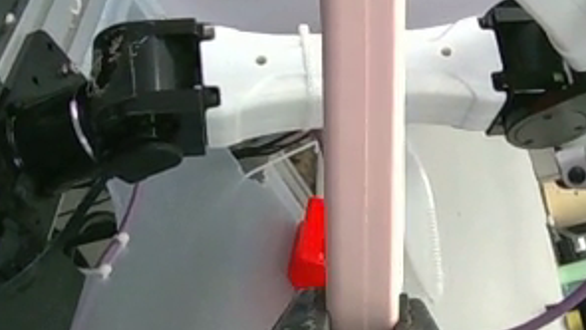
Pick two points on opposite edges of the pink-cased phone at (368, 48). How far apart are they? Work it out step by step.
Actual size ~ 1.1 cm
Opposite edges: (324, 48), (402, 48)
Size in pixels = 402 - 324 = 78 px
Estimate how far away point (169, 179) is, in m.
0.711
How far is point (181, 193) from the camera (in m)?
0.725
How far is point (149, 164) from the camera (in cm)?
49.3
